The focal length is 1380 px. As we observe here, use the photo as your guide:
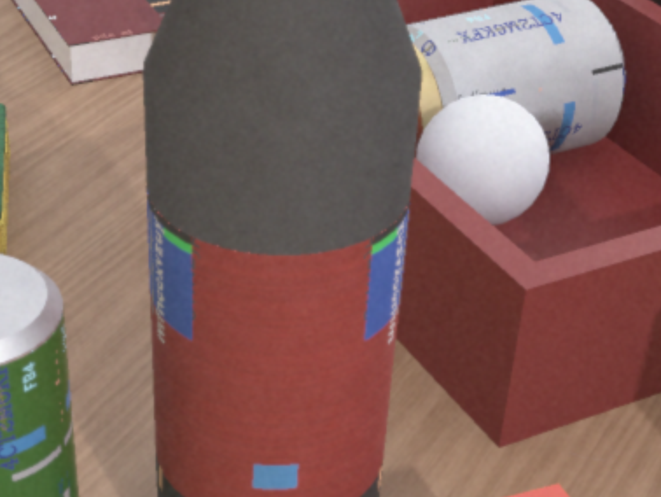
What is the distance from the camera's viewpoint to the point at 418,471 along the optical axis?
1.706 feet

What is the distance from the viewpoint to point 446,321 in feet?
1.794

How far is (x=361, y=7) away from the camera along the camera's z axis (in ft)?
1.150

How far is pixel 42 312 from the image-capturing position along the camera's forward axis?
369 mm

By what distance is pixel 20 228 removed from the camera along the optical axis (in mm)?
645

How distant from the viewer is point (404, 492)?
51.0cm

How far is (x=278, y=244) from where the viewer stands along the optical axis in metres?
0.366

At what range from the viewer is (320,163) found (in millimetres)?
355

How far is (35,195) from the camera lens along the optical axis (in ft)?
2.199
